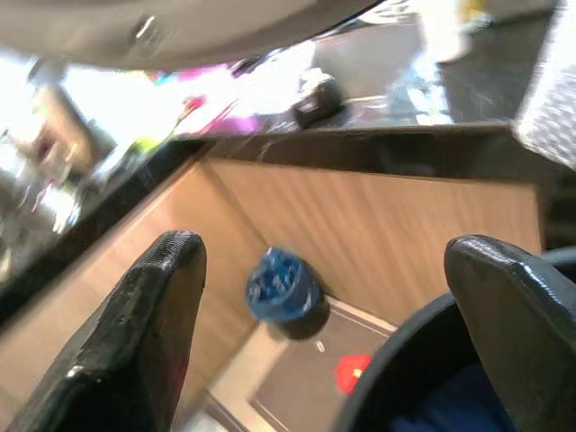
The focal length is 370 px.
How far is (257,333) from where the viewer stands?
139.5cm

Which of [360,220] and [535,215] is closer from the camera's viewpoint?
[535,215]

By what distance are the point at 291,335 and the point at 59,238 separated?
0.766 metres

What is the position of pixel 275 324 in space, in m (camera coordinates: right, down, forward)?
(-0.051, 0.365, 1.224)

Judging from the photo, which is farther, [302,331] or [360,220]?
[302,331]

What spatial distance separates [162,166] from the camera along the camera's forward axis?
3.215 feet

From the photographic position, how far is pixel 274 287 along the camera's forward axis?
1.182 metres

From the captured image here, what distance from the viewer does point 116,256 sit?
3.169 feet

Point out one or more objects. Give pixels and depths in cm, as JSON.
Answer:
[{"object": "crumpled blue bag", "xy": [280, 285], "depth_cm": 117.7}, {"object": "wooden panel", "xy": [360, 235], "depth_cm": 81.7}]

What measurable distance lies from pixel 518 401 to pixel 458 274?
0.032 metres

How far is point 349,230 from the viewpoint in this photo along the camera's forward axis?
2.742 feet

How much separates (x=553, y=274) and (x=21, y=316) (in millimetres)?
1083

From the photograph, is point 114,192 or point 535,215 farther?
point 114,192

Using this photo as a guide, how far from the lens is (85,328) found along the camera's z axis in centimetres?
6.1

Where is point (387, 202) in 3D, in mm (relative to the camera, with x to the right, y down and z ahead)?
(176, -24, 671)

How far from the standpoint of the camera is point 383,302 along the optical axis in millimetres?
971

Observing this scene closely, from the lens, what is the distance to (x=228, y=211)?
3.711 feet

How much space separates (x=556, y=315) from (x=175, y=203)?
3.386 feet
